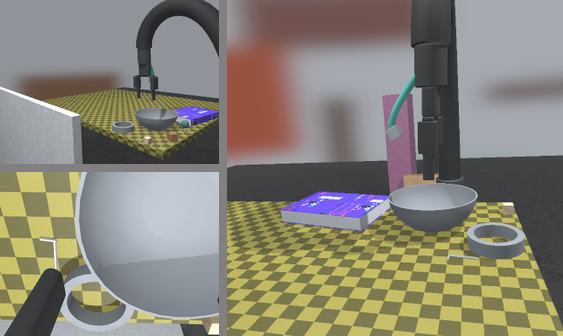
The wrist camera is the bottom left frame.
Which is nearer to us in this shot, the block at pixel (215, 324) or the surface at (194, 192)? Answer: the surface at (194, 192)
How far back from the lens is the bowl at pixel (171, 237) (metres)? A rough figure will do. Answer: approx. 0.21 metres
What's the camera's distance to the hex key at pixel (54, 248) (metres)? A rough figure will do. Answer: approx. 0.23 metres
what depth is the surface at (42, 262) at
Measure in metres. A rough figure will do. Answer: approx. 0.24 metres
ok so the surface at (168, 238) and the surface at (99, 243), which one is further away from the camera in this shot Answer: the surface at (168, 238)
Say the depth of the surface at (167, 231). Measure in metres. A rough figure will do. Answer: approx. 0.21 metres
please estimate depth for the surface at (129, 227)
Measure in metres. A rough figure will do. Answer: approx. 0.20 metres
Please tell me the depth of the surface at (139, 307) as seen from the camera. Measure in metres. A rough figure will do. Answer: approx. 0.18 metres
